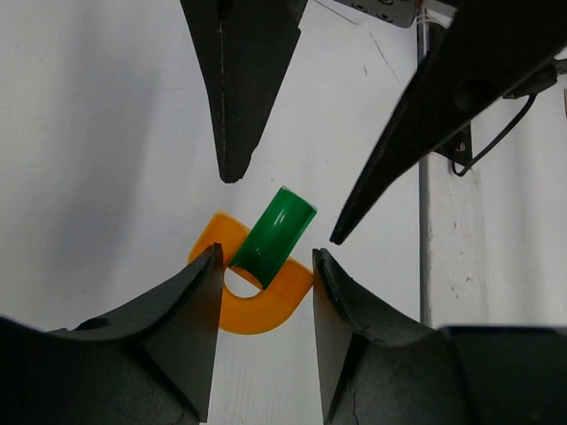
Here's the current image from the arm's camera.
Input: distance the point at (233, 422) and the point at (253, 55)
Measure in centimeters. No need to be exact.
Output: 25
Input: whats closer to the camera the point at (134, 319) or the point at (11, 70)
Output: point at (134, 319)
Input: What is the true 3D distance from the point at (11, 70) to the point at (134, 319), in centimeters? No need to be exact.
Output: 24
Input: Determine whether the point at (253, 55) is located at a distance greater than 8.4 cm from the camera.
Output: Yes.
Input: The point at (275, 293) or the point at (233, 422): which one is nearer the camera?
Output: point at (275, 293)
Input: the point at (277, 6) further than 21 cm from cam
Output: No.
